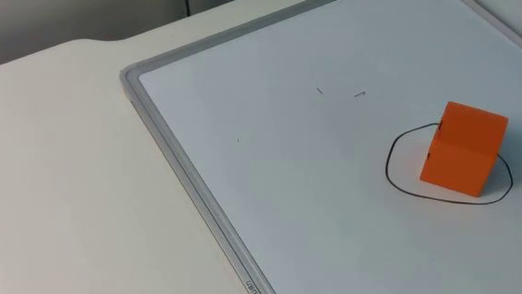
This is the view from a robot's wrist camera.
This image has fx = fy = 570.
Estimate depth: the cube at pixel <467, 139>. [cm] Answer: 45.1 centimetres.
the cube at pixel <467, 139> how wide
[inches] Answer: 2.0 inches.
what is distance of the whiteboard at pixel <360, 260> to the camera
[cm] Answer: 45.7 centimetres.
